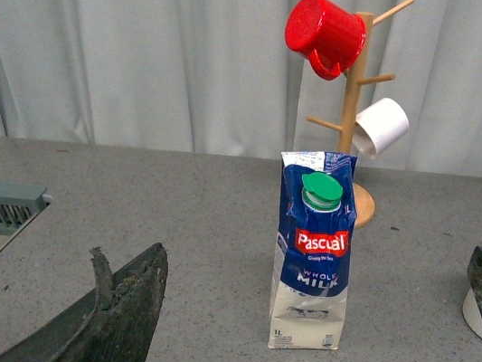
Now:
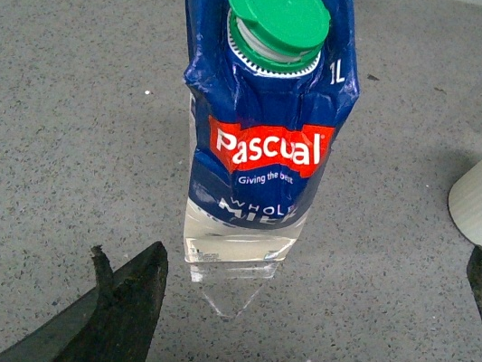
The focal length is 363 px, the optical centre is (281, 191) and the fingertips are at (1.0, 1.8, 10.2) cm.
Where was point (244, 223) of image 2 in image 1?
[310, 289]
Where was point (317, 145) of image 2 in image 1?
[342, 239]
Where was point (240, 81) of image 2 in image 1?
[308, 214]
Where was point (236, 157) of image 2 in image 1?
[307, 245]
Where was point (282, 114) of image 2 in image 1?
[326, 227]
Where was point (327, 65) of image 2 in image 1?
[343, 207]
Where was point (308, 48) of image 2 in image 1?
[334, 200]
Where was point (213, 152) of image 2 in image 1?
[296, 247]
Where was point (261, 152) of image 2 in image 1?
[318, 245]
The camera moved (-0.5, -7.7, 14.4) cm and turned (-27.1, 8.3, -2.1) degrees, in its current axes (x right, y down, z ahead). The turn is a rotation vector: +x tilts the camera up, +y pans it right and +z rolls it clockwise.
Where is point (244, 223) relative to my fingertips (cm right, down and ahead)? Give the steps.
Match in image 1: (310, 289)
Lens distortion: small
Without the rotation = (310, 289) rotated by (27.1, -8.3, 2.1) degrees = (256, 114)
Parallax in y = 114 - 223 = -109 px
Pixels from centre = 114 - 191 = -77 px
Depth = (focal length * move down - pixels from centre * move ahead) / parallax = (363 * (-7.7) - (-77) * 14.4) / (-109) = (-2795.1 - (-1108.8)) / (-109) = -1686.3 / (-109) = 15.5 cm
Right of the camera = (x - centre x) * depth / focal length = (244 - 281) * 15.5 / 363 = -1.6 cm
Down from the camera = (y - centre y) * depth / focal length = (223 - 191) * 15.5 / 363 = 1.4 cm
Offset = (right, down, depth) - fingertips = (-1.6, 1.4, 15.5) - (1.0, 1.8, 10.2) = (-2.6, -0.4, 5.3) cm
Would closing now pinch that exact spot? no
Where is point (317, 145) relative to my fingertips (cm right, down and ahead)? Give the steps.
Match in image 1: (342, 239)
Lens distortion: small
Without the rotation = (342, 239) rotated by (27.1, -8.3, 2.1) degrees = (291, 64)
Parallax in y = 64 - 145 = -81 px
Pixels from centre = 64 - 191 = -127 px
Depth = (focal length * move down - pixels from centre * move ahead) / parallax = (363 * (-7.7) - (-127) * 14.4) / (-81) = (-2795.1 - (-1828.8)) / (-81) = -966.3 / (-81) = 11.9 cm
Right of the camera = (x - centre x) * depth / focal length = (317 - 281) * 11.9 / 363 = 1.2 cm
Down from the camera = (y - centre y) * depth / focal length = (145 - 191) * 11.9 / 363 = -1.5 cm
Offset = (right, down, depth) - fingertips = (1.2, -1.5, 11.9) - (1.0, 1.8, 10.2) = (0.2, -3.3, 1.7) cm
Would closing now pinch that exact spot? no
